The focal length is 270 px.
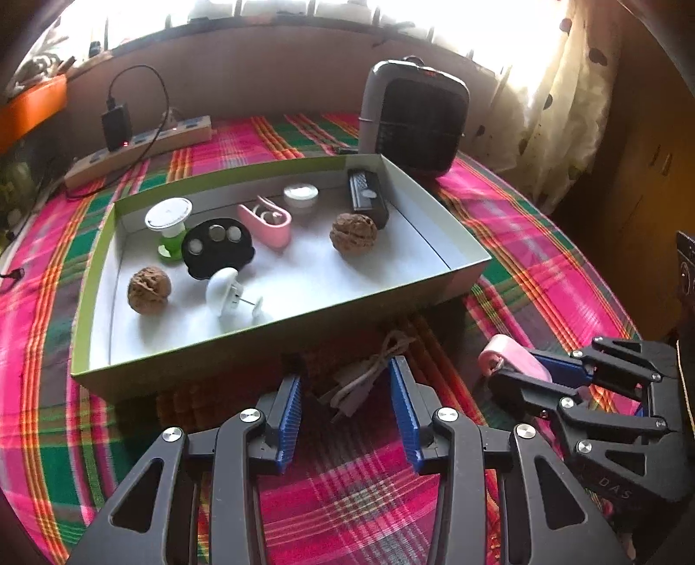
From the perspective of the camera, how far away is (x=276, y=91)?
1.298ft

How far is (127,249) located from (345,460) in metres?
0.209

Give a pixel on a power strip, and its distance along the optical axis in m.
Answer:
[143, 144], 0.246 m

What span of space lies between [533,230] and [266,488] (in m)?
0.369

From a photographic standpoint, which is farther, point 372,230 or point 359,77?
point 359,77

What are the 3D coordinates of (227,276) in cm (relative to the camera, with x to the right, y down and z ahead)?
(-6.0, -1.0, 12.5)

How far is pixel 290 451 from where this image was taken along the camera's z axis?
76mm

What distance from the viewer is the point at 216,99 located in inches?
14.11

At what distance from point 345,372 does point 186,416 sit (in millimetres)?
82

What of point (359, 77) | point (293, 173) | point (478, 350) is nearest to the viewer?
point (478, 350)

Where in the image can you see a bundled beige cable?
(365, 383)

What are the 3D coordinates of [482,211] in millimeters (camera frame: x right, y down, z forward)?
(156, -96, 270)

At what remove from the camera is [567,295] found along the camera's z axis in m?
0.208

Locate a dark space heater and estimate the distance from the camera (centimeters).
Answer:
(417, 122), 22.7 centimeters

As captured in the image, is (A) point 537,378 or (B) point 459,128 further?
(B) point 459,128

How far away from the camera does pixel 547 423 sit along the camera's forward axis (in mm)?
122

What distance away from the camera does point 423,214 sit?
0.202 meters

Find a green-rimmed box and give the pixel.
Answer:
[217,361]

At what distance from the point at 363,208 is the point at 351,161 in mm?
66

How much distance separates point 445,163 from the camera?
0.266 metres

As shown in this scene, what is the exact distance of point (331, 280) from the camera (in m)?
0.167
